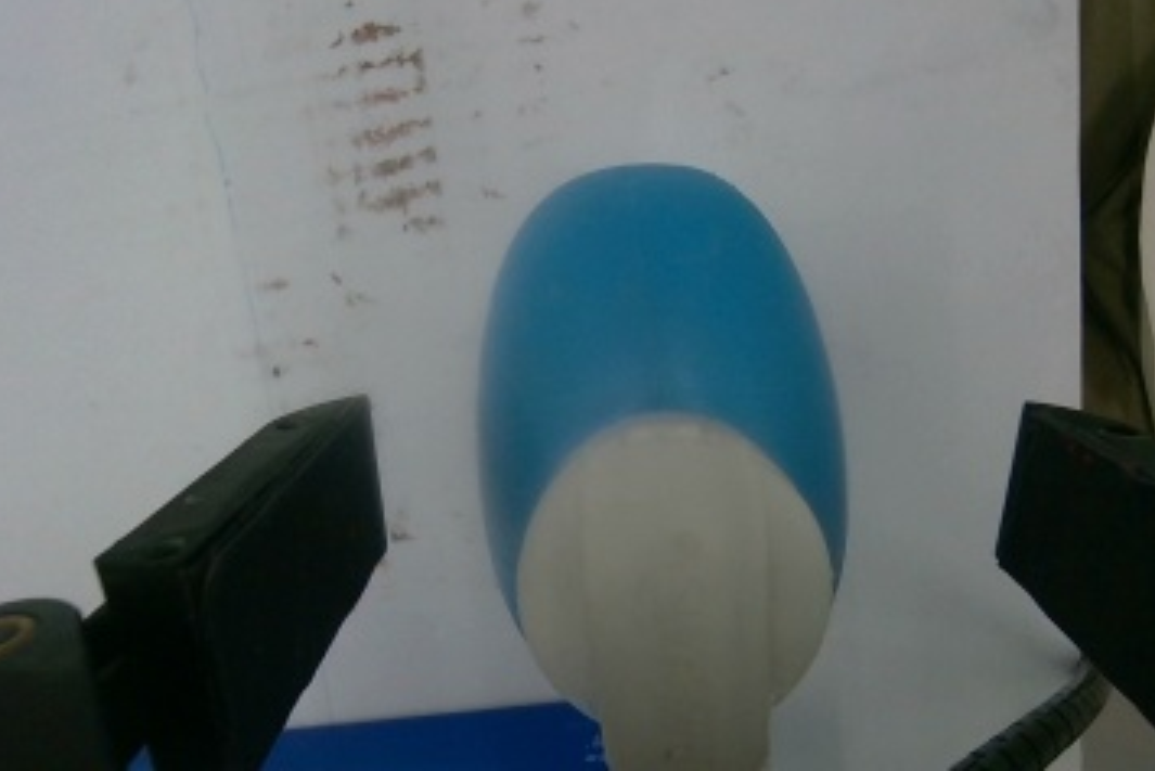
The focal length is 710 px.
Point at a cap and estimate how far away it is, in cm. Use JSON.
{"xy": [675, 583], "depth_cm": 6.4}
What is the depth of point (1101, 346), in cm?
32.1
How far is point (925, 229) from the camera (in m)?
0.25
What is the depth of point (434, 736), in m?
0.26
